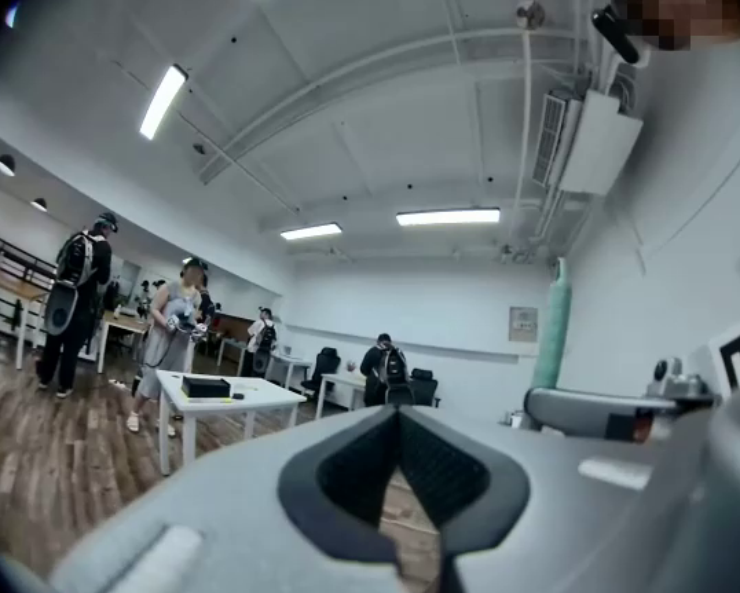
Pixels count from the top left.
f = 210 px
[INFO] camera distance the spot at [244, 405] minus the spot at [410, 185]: -153 centimeters
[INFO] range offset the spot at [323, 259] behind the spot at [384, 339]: 225 centimeters
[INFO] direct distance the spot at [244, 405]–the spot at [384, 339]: 176 centimeters
